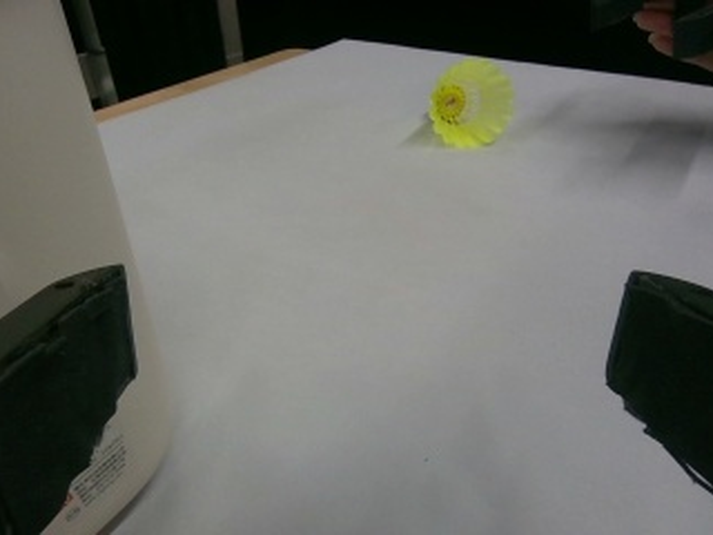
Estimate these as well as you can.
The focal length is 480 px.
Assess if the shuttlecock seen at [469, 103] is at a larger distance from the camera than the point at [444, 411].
yep
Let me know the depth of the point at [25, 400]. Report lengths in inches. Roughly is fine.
about 2 inches
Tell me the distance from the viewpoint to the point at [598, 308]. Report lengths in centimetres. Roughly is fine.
about 23 centimetres
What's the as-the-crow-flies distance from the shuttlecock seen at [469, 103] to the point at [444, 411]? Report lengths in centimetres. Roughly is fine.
about 28 centimetres
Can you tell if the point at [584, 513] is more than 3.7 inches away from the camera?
yep
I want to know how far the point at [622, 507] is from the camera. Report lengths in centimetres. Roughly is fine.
about 16 centimetres
